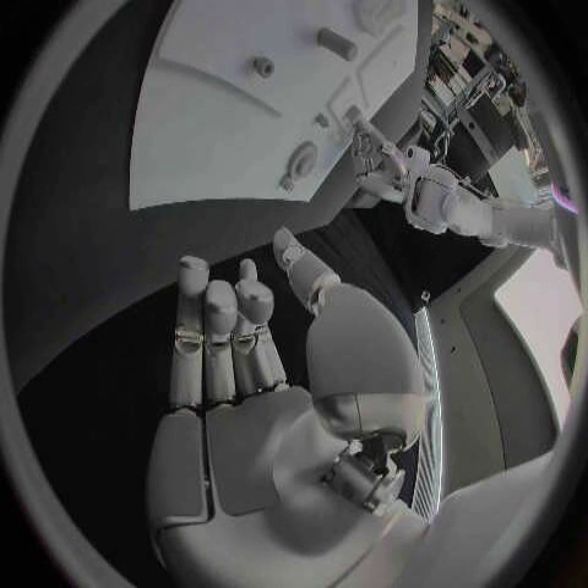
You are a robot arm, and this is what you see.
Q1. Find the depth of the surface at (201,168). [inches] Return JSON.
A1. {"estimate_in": 5.4}

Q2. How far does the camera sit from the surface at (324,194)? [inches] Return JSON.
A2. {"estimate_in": 18.2}

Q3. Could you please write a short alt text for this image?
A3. Two robot hands near a pale work surface with small parts on it, seen through a fisheye lens.

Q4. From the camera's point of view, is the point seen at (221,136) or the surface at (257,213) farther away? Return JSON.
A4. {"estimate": "surface at (257,213)"}

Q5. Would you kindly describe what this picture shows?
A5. A fisheye view shows a large grey robot hand in the foreground, with a second robot hand and arm reaching over a pale work surface that holds several small objects.

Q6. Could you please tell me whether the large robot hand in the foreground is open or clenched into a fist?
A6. Open, not clenched

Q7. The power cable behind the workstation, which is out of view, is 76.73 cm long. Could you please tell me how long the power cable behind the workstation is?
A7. The power cable behind the workstation is 76.73 cm long.

